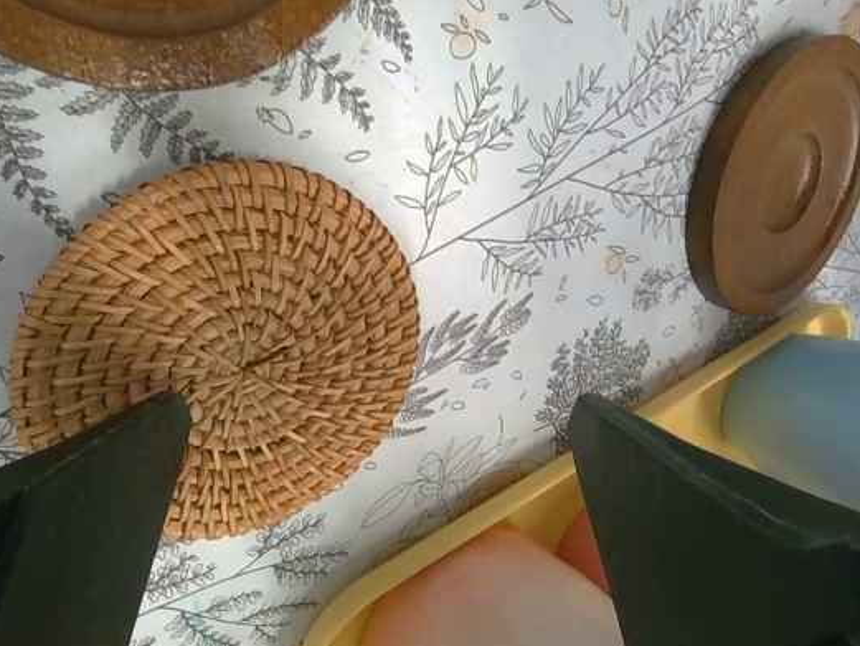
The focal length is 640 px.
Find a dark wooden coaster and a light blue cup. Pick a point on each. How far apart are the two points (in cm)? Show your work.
Dark wooden coaster: pixel (786, 156), depth ≈ 24.8 cm
Light blue cup: pixel (819, 412), depth ≈ 26.0 cm
Offset across the image ≈ 10.4 cm
Depth offset = 26.0 - 24.8 = 1.2 cm
Distance = √(offset across the image² + depth offset²) = √(10.4² + 1.2²) = 10.5 cm
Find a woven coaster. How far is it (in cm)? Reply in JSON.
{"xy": [243, 288], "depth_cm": 14.5}
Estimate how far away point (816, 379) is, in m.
0.266
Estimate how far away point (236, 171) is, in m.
0.137
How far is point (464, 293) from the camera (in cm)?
19.2
